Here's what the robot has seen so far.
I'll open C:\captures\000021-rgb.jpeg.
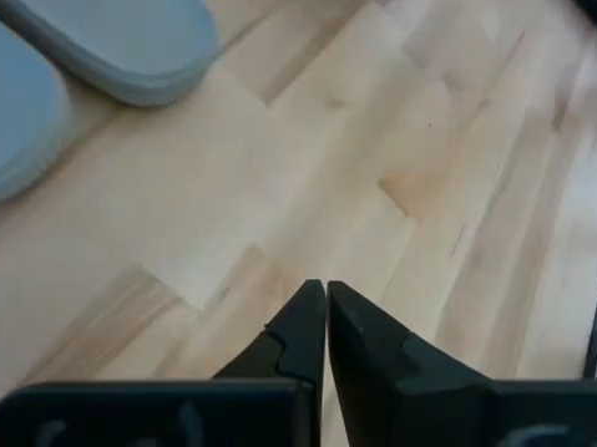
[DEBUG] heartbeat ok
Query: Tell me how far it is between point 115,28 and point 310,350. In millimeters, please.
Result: 200 mm
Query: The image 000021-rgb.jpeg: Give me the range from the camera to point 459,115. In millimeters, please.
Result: 347 mm
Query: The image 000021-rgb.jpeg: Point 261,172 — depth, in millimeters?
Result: 245 mm
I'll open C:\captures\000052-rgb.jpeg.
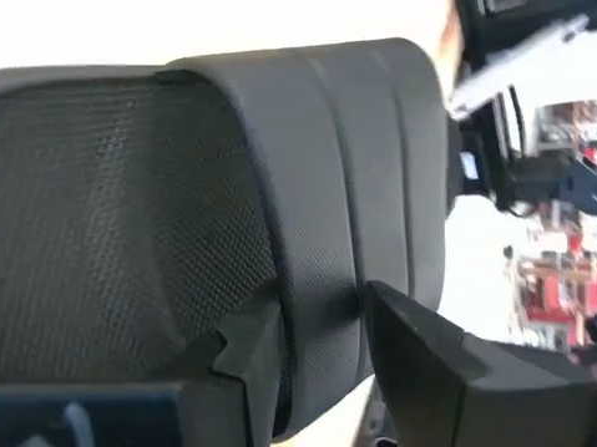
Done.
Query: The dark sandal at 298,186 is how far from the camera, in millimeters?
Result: 102 mm
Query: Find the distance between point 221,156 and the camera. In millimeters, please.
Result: 113 mm
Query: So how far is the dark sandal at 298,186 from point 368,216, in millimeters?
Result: 30 mm
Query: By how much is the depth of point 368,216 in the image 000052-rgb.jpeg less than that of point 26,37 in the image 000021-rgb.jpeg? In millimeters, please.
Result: 68 mm
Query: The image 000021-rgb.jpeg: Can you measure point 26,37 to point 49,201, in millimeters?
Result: 80 mm
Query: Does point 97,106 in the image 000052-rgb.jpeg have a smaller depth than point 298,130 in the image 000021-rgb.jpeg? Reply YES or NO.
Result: YES
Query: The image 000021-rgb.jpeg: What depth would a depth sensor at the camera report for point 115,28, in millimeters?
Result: 198 mm
